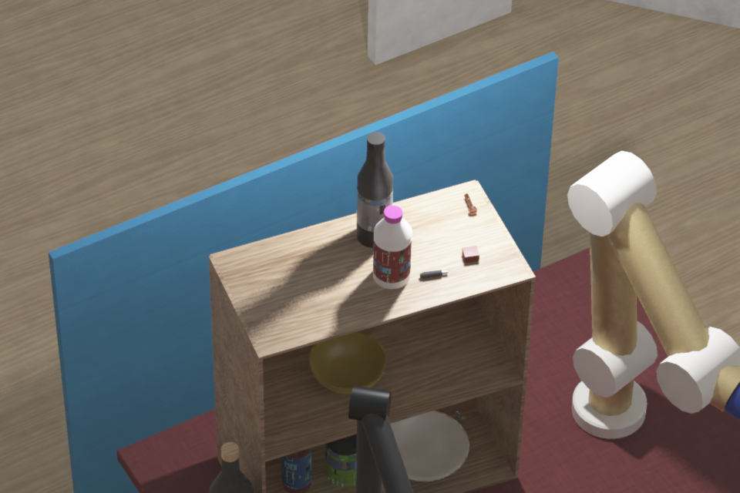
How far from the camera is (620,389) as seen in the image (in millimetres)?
4935

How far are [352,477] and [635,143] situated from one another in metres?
1.933

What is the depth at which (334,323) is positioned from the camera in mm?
4492

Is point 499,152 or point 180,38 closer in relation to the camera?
point 499,152

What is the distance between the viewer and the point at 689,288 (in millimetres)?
6275

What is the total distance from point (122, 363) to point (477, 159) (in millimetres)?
798

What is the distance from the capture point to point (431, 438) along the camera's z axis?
501.0 cm

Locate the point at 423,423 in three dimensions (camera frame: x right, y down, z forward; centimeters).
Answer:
(9.9, 32.5, 501.7)

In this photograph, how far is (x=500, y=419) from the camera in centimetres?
494.7

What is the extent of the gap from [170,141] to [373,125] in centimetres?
156.1

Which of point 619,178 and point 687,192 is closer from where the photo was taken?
point 619,178

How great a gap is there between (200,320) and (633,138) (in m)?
1.761

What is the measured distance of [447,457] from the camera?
4.979 metres

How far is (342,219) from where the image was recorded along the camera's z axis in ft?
15.276

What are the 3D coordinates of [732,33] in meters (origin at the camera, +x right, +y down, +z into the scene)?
(0.914, -0.537, 6.873)

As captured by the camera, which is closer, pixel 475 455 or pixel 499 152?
pixel 475 455

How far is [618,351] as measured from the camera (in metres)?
4.897
